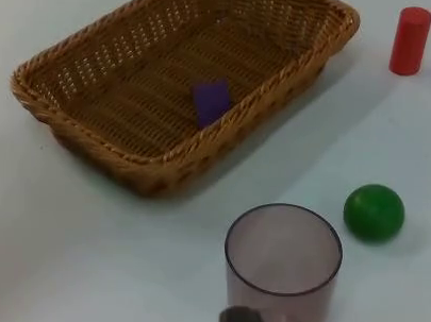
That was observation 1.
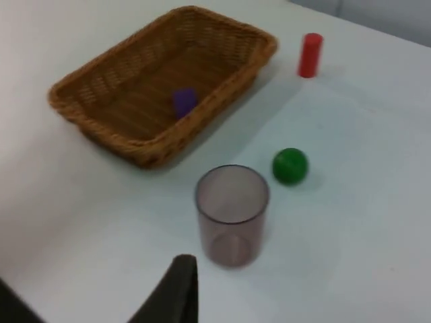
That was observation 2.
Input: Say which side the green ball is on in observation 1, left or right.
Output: right
